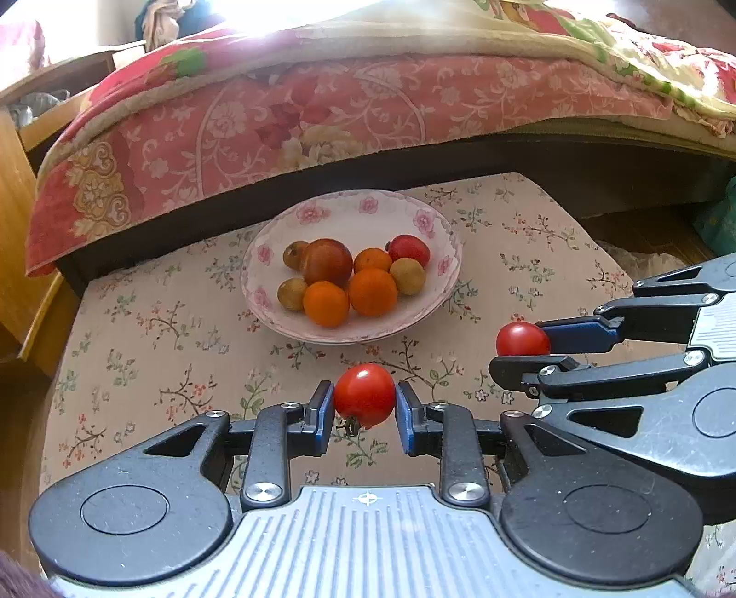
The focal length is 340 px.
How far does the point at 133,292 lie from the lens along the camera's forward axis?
0.312 m

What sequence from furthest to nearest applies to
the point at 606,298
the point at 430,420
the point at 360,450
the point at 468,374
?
the point at 606,298 → the point at 468,374 → the point at 360,450 → the point at 430,420

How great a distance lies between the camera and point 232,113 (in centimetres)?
28.8

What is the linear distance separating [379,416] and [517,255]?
0.229 m

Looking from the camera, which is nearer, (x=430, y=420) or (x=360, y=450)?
(x=430, y=420)

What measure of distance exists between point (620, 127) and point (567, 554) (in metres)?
0.606

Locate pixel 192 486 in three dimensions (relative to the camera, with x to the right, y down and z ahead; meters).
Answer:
(-0.036, 0.036, 0.058)

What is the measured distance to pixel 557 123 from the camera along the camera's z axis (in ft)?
1.193

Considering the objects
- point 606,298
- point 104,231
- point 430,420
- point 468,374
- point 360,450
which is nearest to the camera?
point 430,420

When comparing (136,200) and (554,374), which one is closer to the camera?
(554,374)

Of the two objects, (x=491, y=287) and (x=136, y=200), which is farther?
(x=136, y=200)

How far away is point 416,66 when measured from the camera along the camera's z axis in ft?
0.968

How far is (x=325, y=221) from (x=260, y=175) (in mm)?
88

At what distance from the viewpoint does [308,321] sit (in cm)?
25.7

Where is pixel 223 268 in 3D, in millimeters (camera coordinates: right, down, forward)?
(-143, -42, 323)

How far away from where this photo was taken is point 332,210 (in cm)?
33.1

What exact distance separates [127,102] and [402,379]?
378mm

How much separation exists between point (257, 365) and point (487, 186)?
31.8cm

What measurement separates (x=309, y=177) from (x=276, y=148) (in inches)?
1.91

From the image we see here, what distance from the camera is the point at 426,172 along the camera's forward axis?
37.1 cm

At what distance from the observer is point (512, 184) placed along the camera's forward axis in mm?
372

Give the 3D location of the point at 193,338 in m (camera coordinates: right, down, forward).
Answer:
(-0.148, 0.024, 0.269)

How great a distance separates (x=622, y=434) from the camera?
0.251ft
